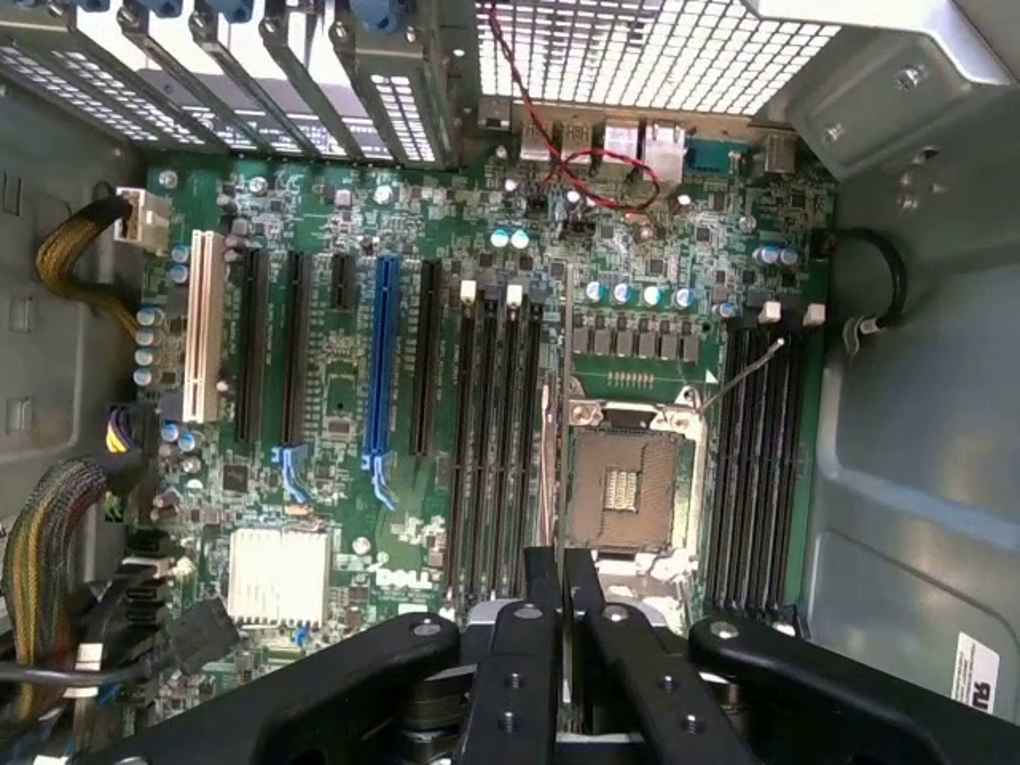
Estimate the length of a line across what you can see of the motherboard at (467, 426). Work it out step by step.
True span: about 30.6 cm
Endpoints: (160, 435), (815, 416)
Span in the image = sqrt((815 - 160)^2 + (435 - 416)^2) = 655 px
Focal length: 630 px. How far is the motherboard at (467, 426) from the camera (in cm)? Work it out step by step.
Distance = focal length * true span / span in the image = 630 * 30.6 / 655 = 29.4 cm
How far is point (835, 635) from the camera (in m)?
0.271
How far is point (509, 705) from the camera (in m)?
0.079
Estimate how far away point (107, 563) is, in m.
0.291
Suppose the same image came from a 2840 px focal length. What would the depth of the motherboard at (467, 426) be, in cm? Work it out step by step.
Distance = focal length * true span / span in the image = 2840 * 30.6 / 655 = 132.7 cm
